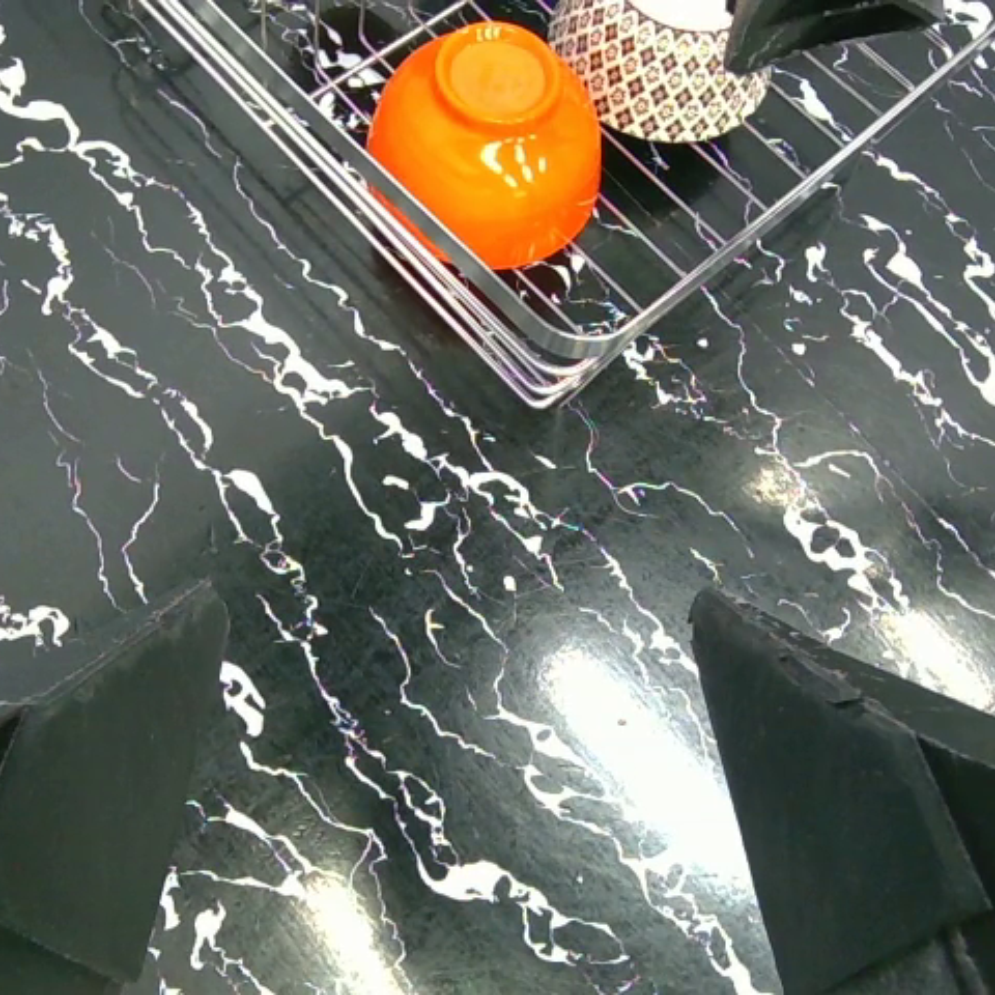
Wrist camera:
**Check whether the dish rack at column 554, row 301 lies right of the TCP.
[a] Yes [b] No**
a

**depth from camera for the orange bowl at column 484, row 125
[a] 0.32 m [b] 0.53 m**
a

**Distance of the dish rack from the lens?
[a] 0.84 m [b] 0.40 m**
b

